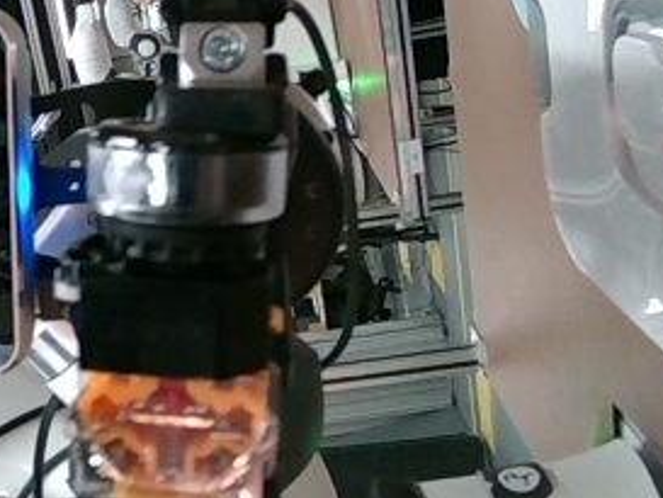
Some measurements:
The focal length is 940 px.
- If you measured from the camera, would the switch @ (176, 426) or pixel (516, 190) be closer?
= switch @ (176, 426)
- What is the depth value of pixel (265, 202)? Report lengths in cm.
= 16.3
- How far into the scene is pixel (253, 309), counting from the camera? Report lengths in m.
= 0.162
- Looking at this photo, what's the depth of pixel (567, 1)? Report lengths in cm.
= 47.7
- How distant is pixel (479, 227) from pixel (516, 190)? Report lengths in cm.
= 24.1
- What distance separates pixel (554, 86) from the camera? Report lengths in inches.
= 20.5
